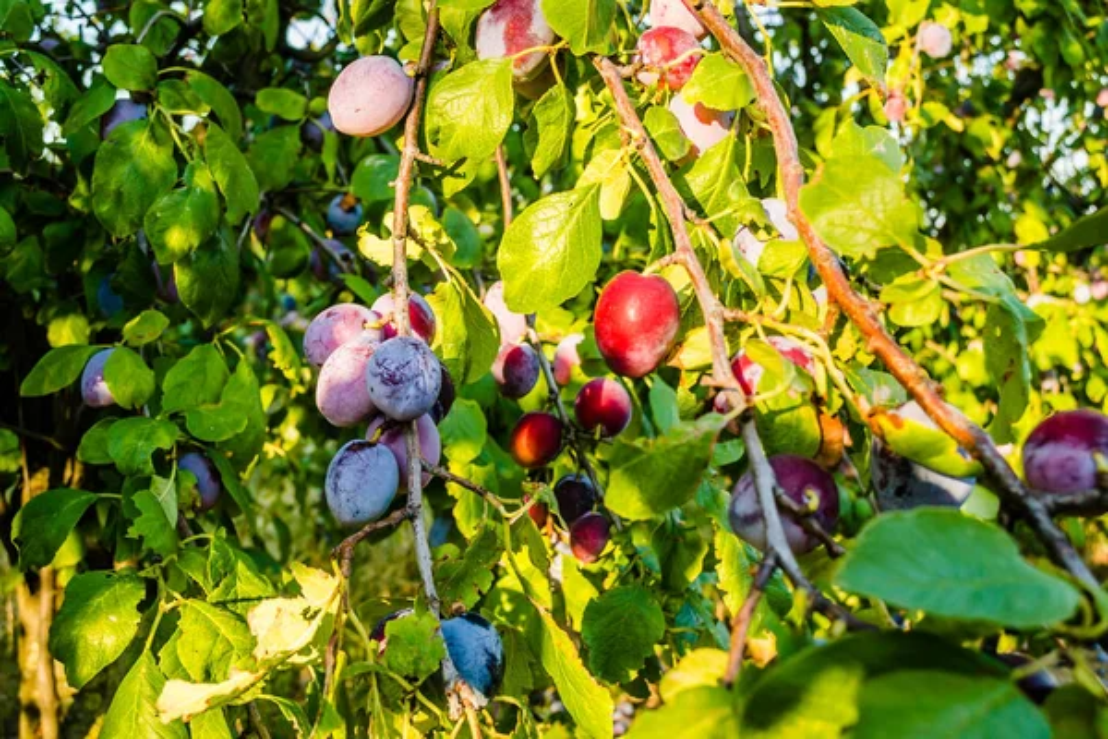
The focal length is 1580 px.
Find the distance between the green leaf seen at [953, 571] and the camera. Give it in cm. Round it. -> Around 44 centimeters.
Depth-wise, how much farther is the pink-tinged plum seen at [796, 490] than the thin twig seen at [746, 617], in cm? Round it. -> The pink-tinged plum seen at [796, 490] is farther by 9 centimeters.
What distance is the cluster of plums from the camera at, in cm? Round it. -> Approximately 71 centimeters.
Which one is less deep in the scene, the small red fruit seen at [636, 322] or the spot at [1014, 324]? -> Closer: the spot at [1014, 324]
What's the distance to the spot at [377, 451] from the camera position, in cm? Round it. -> It's 72 centimeters away.
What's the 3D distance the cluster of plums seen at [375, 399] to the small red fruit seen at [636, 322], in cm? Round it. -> Around 13 centimeters.
